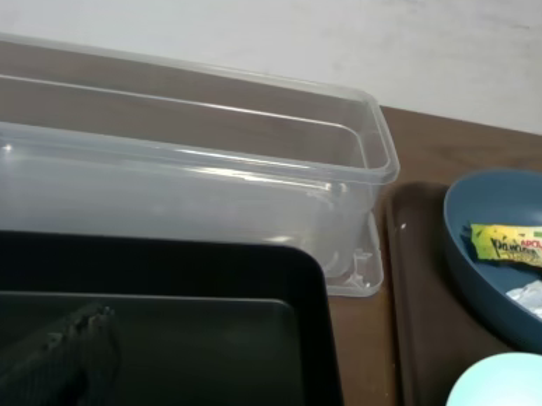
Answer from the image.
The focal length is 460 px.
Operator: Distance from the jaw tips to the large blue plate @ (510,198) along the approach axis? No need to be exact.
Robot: ~12 inches
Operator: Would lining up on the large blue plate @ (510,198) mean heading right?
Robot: yes
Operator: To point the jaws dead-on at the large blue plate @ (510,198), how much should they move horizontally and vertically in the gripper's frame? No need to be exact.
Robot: right 6 inches; down 6 inches
